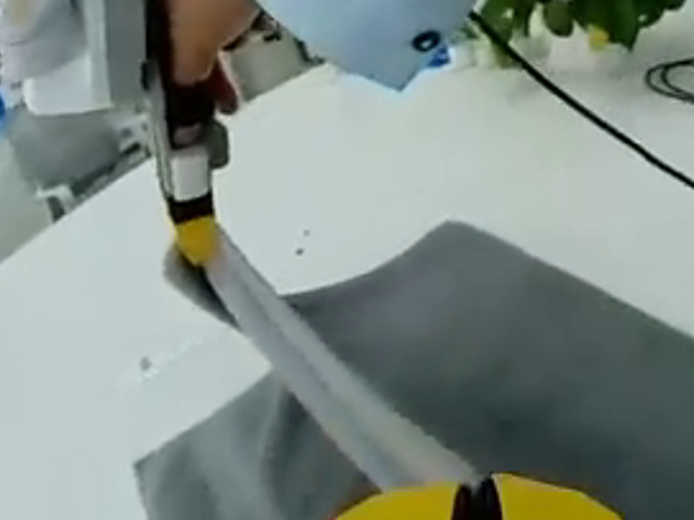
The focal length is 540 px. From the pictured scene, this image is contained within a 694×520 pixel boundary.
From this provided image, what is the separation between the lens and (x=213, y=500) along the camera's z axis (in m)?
0.358

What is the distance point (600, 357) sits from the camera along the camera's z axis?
13.36 inches

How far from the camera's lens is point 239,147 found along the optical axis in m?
0.898

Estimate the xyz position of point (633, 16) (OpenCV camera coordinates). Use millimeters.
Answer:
(347, -313, 570)

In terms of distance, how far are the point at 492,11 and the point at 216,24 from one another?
1.996 ft

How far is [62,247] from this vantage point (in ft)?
2.744

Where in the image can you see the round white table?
(37,457)

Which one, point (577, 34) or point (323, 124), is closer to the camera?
point (577, 34)

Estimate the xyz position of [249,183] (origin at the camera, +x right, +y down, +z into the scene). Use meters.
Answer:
(-0.141, -0.105, 0.761)

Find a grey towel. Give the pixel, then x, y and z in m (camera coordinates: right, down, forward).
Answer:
(574, 380), at (0.148, 0.082, 0.333)

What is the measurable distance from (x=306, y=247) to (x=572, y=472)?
372 mm

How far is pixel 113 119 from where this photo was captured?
226.4 centimetres

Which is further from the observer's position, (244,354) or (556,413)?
(244,354)

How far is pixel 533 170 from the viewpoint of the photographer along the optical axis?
55.7 cm

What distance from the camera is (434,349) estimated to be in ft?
1.317

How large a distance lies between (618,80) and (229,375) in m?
0.639

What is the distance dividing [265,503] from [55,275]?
0.597 metres

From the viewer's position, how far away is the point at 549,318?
385 mm
